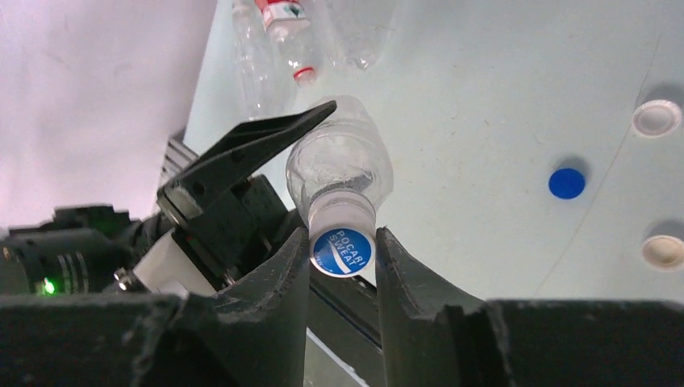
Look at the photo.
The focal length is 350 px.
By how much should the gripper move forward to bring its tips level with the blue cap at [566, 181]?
13.5 centimetres.
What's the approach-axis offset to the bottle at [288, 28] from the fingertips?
41.4 centimetres.
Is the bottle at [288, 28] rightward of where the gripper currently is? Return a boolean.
False
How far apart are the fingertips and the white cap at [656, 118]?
31.1 centimetres.
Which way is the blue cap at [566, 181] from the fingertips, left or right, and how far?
Right 21.1 centimetres.
